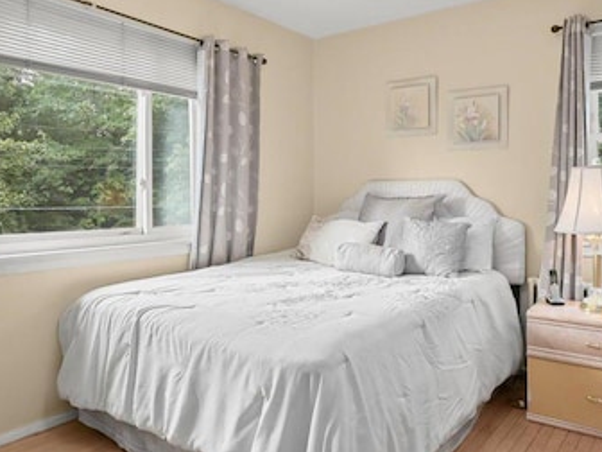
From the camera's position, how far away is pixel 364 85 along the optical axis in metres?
3.97

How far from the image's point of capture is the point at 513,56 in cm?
322

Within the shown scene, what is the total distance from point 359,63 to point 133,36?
1828 mm

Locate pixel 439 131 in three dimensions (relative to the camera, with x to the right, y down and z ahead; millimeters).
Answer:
(1015, -694, 3600)

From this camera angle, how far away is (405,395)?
1.89 m

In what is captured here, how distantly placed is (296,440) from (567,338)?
5.47 ft

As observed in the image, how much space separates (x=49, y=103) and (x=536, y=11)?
299cm

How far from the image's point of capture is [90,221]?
115 inches

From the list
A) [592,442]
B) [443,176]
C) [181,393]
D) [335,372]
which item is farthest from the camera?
[443,176]

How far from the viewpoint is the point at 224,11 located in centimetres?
347

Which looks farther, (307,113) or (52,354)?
(307,113)

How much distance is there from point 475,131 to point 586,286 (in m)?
1.19

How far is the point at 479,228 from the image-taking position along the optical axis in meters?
3.18

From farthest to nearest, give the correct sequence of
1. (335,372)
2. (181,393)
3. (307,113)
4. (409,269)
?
(307,113)
(409,269)
(181,393)
(335,372)

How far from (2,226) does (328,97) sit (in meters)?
2.64

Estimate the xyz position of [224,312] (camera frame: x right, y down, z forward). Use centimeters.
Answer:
(-31, 35, 213)

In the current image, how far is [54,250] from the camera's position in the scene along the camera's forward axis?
2.73 metres

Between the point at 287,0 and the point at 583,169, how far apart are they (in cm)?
218

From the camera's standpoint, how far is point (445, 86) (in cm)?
354

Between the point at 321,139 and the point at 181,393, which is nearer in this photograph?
the point at 181,393

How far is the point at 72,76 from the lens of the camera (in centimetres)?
270

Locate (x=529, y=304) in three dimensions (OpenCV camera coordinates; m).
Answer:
(1.44, 0.48, 3.20)

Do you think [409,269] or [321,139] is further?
[321,139]
